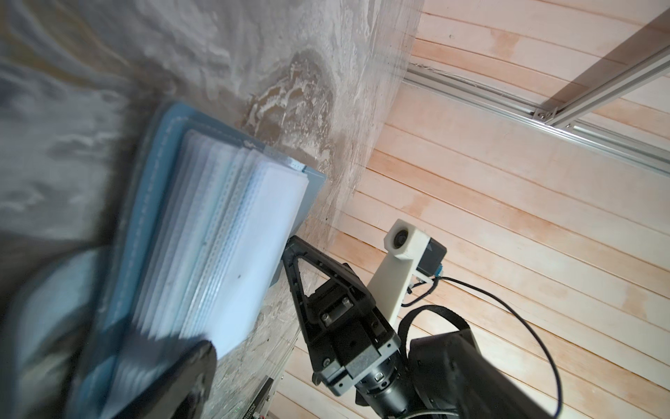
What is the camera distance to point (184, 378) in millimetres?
74

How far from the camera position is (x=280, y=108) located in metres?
0.116

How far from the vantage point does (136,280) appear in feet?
0.223

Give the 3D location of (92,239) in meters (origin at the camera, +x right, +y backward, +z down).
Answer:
(-0.059, -0.059, 0.006)

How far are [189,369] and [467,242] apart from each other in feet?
2.293

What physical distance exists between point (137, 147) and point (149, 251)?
0.027 m

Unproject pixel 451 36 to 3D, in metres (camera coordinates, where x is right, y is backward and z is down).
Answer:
(0.266, -0.507, -0.362)

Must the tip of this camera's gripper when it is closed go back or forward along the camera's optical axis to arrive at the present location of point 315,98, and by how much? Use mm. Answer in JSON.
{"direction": "forward", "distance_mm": 54}

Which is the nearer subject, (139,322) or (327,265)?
(139,322)

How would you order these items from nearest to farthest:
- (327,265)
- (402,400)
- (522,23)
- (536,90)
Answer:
(327,265) → (402,400) → (522,23) → (536,90)

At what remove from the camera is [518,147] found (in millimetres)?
612

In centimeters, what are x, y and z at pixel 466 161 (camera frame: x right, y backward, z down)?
(37.5, -63.4, -13.8)

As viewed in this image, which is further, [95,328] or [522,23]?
[522,23]

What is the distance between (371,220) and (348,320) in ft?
1.616

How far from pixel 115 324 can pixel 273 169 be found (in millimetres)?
64

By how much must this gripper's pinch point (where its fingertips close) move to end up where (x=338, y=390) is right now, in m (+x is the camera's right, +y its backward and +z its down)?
(0.009, -0.081, 0.070)

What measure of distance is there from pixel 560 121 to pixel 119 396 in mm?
809

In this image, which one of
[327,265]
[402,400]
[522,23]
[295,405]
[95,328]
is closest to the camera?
[95,328]

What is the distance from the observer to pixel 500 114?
2.003 feet

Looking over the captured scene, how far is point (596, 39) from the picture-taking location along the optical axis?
40.2cm

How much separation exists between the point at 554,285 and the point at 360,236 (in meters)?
0.507

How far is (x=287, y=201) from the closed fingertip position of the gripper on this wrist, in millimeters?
61

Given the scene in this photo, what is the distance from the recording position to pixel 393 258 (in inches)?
9.04

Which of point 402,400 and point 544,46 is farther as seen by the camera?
point 544,46

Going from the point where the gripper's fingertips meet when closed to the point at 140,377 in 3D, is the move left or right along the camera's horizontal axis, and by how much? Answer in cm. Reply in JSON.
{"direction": "left", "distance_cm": 5.8}

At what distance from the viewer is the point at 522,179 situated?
24.07 inches

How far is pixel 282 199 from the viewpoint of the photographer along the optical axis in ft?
0.331
